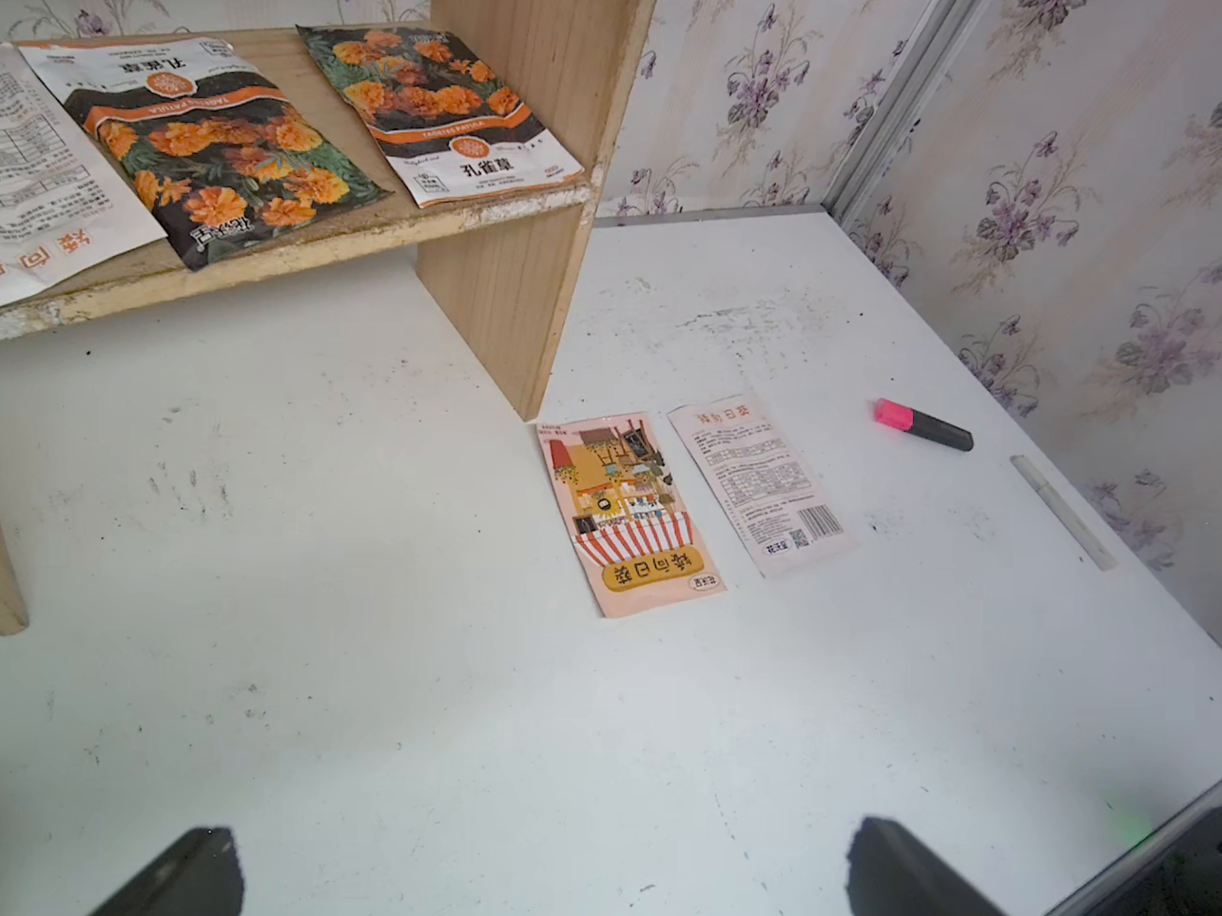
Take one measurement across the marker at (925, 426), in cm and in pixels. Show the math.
True size ≈ 11.0 cm
Opposite edges: (872, 408), (974, 443)
Size in pixels = √((974 - 872)² + (443 - 408)²) = 108 px
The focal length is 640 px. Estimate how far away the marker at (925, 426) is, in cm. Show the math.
Depth = focal length · true size / size in pixels = 640 · 11.0 / 108 = 65.2 cm
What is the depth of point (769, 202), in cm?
90.8
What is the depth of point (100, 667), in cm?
38.5
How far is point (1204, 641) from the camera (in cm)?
59.9
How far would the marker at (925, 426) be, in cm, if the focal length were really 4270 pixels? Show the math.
Depth = focal length · true size / size in pixels = 4270 · 11.0 / 108 = 434.9 cm
